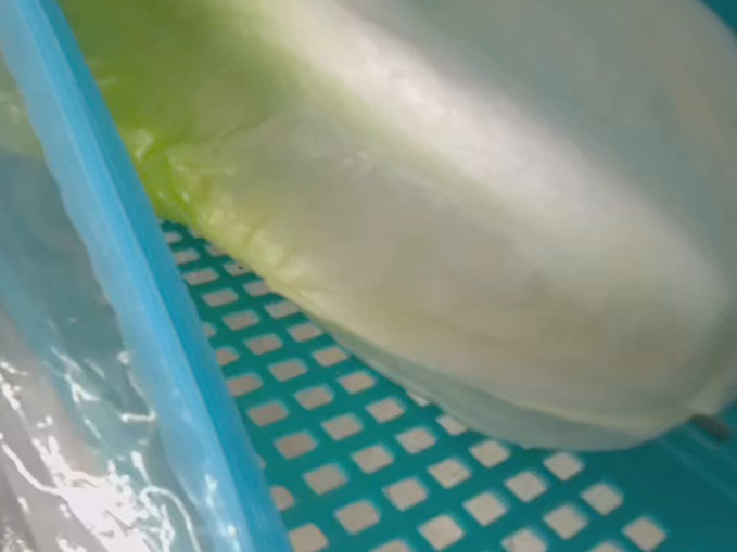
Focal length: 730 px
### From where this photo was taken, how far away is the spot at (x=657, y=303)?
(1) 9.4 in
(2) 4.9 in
(2)

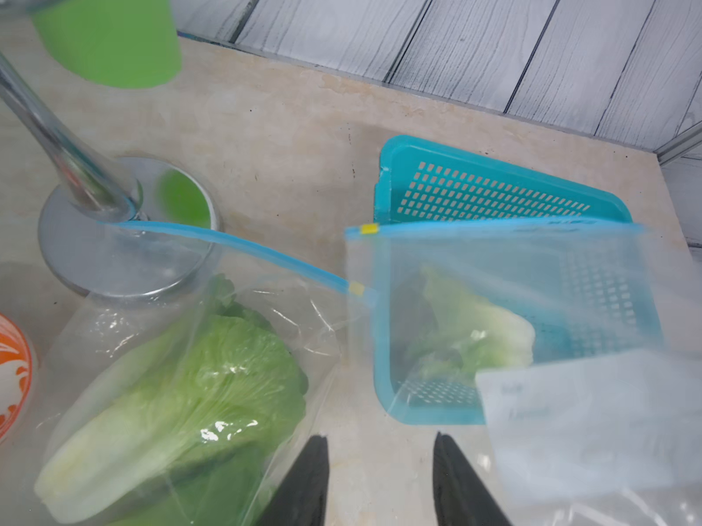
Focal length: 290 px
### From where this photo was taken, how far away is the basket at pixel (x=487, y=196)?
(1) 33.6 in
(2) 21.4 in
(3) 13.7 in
(3)

